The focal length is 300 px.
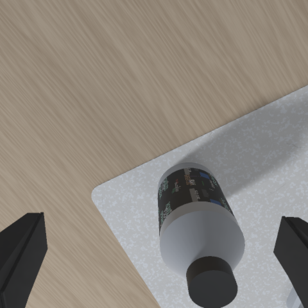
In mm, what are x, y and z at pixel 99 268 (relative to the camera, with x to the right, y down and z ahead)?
(-64, 134, 353)

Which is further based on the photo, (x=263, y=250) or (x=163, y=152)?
(x=263, y=250)

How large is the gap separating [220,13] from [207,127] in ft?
0.331

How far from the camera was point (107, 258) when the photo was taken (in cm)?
34.9

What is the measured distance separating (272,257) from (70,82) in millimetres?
286

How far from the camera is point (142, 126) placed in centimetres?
29.7

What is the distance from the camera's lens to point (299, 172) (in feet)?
1.026

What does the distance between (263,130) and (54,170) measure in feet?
0.696

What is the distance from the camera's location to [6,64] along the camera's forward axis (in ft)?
0.903

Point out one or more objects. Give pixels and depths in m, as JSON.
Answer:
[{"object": "bottle", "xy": [199, 233], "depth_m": 0.208}]

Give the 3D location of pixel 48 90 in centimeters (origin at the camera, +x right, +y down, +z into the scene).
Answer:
(-10.1, -6.0, 28.4)

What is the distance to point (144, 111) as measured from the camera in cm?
29.2

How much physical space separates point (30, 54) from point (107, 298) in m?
0.290

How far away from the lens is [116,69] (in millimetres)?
278

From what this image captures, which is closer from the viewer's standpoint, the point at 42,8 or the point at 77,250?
the point at 42,8

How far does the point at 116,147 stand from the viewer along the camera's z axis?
11.97 inches

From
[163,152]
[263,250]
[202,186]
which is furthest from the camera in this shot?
[263,250]

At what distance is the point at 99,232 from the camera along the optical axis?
337 mm
